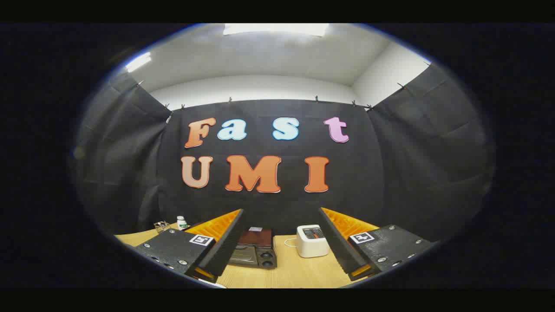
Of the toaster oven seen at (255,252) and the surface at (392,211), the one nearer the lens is the toaster oven seen at (255,252).
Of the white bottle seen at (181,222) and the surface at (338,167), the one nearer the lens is the white bottle seen at (181,222).
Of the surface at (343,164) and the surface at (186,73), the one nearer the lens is the surface at (343,164).
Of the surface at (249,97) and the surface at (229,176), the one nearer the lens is the surface at (229,176).
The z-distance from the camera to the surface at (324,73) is 197 cm.
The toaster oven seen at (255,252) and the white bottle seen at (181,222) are 49 cm apart.
